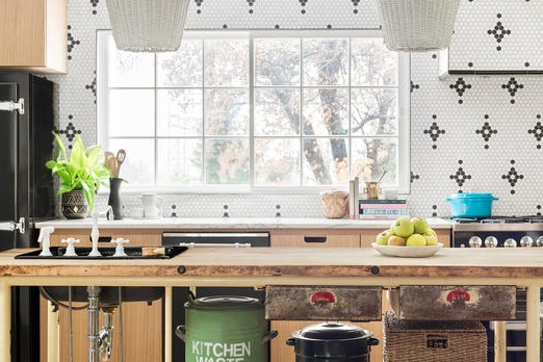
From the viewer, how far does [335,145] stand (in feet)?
19.6

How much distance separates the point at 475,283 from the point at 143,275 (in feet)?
4.33

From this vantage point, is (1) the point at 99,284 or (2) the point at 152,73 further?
(2) the point at 152,73

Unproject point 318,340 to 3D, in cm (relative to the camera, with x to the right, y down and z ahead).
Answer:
(20, 68, 363)

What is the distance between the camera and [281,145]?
6.00 metres

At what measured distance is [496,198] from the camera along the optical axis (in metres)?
5.80

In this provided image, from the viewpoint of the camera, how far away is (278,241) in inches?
208

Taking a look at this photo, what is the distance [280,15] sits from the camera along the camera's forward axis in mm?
5924

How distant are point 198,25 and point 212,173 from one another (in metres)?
1.04

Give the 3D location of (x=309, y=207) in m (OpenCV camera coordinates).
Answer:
(0.27, 0.18, 5.93)

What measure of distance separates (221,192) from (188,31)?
1.15 meters

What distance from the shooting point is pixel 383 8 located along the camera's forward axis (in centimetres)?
347

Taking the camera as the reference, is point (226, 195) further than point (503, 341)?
Yes

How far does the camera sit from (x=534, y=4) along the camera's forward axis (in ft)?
17.5

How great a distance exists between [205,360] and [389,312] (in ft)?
2.80

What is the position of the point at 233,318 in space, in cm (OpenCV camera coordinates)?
(-15, 56, 346)

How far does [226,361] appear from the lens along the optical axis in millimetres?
3473

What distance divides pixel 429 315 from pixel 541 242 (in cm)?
194

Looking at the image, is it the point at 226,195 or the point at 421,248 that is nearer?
the point at 421,248

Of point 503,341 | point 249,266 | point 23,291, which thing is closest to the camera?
point 249,266

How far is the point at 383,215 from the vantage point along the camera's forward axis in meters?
5.56

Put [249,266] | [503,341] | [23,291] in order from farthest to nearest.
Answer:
1. [23,291]
2. [503,341]
3. [249,266]

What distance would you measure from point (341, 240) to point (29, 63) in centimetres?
228
